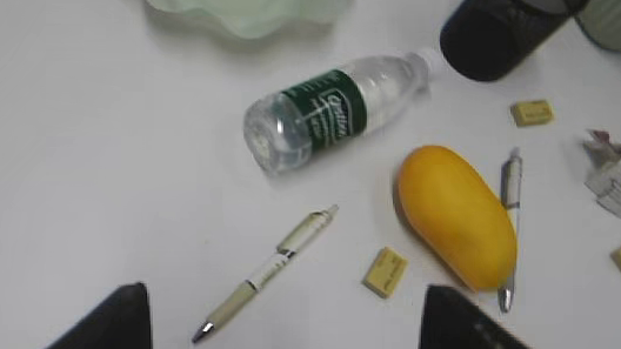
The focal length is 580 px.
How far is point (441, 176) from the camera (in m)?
0.427
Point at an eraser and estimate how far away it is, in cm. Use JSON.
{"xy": [385, 274], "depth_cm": 42.8}
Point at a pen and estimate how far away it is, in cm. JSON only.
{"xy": [314, 222], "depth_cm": 43.6}
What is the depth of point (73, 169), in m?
0.424
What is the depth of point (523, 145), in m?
0.511
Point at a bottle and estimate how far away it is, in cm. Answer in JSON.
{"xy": [340, 105], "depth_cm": 42.6}
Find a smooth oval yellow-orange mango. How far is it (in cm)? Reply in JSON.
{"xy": [451, 207], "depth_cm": 41.8}
